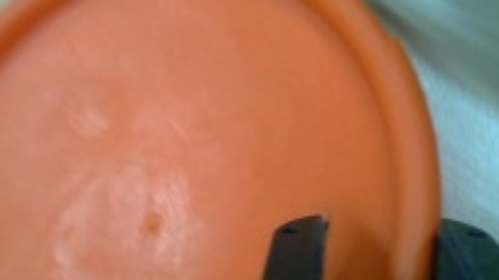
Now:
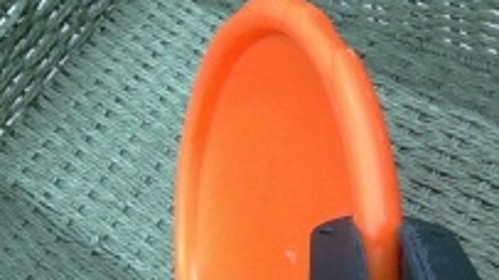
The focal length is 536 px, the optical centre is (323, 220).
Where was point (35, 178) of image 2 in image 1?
out of view
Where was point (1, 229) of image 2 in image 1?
out of view
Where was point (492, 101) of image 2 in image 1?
out of view
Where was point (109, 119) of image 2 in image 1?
out of view
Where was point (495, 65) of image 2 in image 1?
out of view
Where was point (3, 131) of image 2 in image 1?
out of view
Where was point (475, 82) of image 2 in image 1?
out of view
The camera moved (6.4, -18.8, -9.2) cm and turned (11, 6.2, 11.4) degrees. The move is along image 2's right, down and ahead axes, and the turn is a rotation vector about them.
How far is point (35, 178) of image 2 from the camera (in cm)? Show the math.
Same point in image 1: out of view, so can't triangulate
Depth ≈ 33.7 cm
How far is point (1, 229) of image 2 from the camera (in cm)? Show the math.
Same point in image 1: out of view, so can't triangulate
Depth ≈ 32.8 cm
